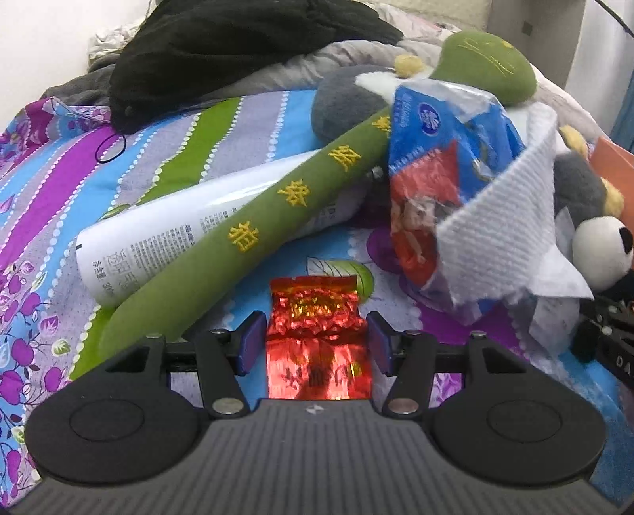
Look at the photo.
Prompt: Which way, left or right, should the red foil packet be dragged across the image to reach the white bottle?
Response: left

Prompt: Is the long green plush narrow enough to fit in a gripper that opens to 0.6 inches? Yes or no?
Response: no

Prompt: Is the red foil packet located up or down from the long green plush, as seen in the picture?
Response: down

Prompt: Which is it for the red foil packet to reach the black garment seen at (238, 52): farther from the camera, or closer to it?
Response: farther

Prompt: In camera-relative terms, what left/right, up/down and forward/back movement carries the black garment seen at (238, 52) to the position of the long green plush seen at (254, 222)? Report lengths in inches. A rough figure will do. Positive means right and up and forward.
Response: 3, -10, -7

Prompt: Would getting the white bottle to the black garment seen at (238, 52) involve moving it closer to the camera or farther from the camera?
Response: farther

